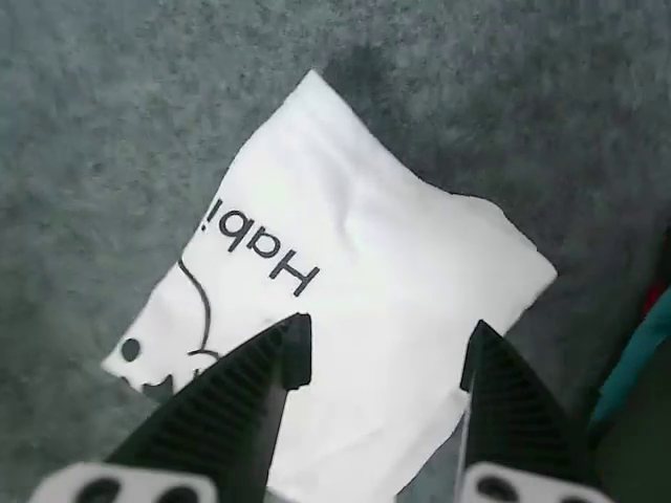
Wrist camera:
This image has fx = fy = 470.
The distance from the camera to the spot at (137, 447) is 8 centimetres.
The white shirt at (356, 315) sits 22 centimetres from the camera.
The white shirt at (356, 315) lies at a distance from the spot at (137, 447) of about 14 centimetres.
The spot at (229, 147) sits 23 centimetres from the camera.
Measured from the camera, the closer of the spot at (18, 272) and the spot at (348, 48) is the spot at (348, 48).
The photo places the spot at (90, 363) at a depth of 25 centimetres.
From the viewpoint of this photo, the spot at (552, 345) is 23 centimetres away.
